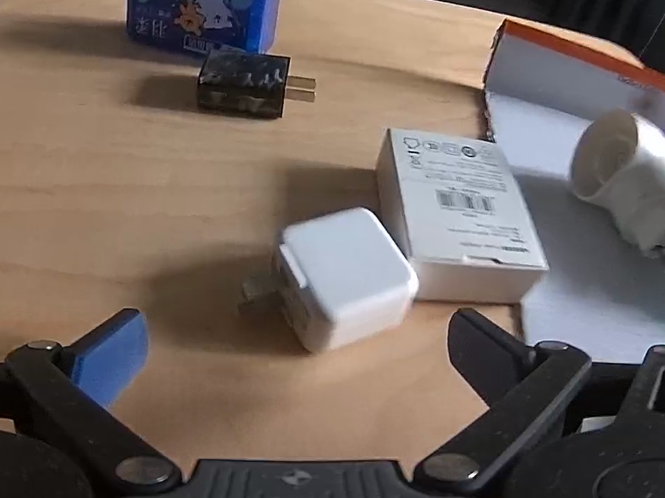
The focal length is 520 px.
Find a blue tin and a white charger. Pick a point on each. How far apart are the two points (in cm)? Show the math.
Blue tin: at (196, 2), depth ≈ 27.3 cm
White charger: at (342, 282), depth ≈ 16.5 cm
Difference in the image plane ≈ 15.5 cm
Depth difference = 27.3 − 16.5 = 10.8 cm
Total distance = √(difference in the image plane² + depth difference²) = √(15.5² + 10.8²) = 18.9 cm
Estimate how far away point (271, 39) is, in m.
0.30
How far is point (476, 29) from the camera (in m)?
0.39
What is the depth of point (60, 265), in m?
0.18
